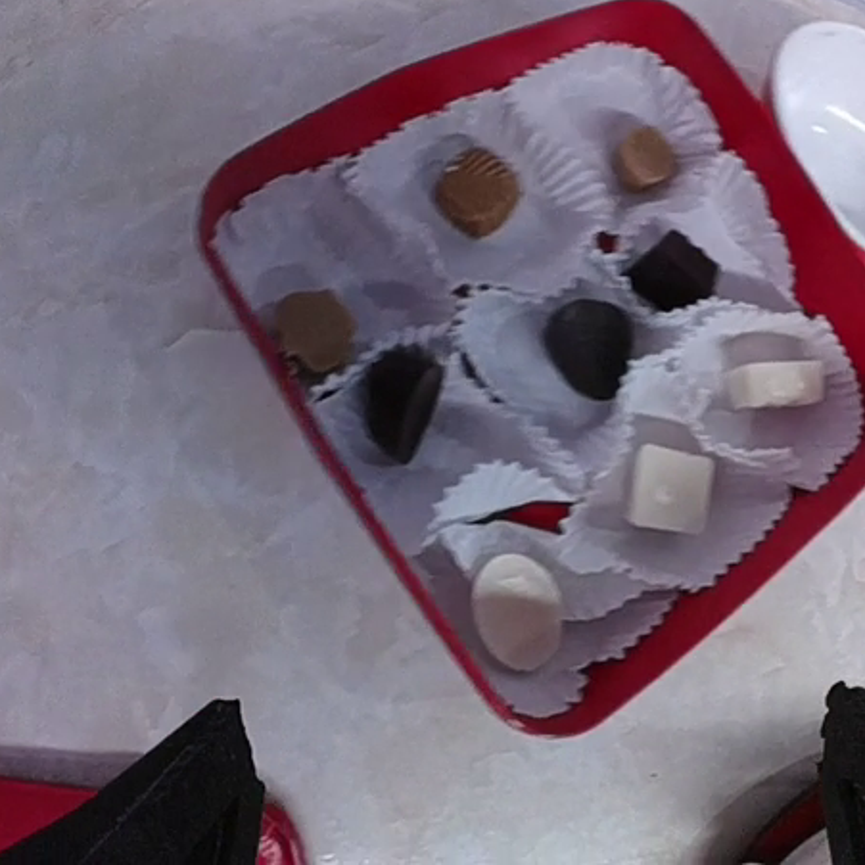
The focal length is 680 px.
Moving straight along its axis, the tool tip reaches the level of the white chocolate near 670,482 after 5.0 inches.
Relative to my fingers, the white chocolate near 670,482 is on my right.
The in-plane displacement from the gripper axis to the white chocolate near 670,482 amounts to 1.8 inches to the right and 1.3 inches down.
